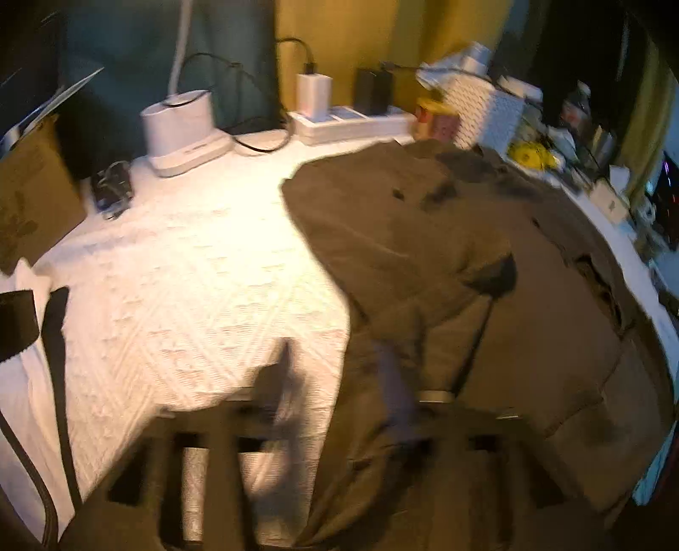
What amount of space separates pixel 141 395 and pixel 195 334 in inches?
2.10

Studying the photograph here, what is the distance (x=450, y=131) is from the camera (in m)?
0.30

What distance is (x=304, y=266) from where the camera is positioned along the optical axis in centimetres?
17.4

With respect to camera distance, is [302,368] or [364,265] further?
[364,265]

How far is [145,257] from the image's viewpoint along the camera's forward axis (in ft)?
0.54

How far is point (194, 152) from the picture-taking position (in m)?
0.24

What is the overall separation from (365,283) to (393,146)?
0.19 meters

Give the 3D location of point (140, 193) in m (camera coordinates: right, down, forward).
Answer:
(-0.212, -0.094, 0.210)

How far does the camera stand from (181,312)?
14.3 centimetres

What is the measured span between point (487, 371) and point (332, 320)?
0.339 ft

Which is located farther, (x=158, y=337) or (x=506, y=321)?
(x=506, y=321)

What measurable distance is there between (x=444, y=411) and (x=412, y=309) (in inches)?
3.55

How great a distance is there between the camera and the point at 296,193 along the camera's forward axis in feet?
0.70

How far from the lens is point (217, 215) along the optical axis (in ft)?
0.65

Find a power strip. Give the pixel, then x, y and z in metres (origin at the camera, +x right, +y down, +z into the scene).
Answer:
(352, 123), at (0.019, -0.198, 0.287)

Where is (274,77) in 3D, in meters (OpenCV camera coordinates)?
(-0.082, -0.263, 0.257)

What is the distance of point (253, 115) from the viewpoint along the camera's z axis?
293mm

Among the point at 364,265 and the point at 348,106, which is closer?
the point at 364,265
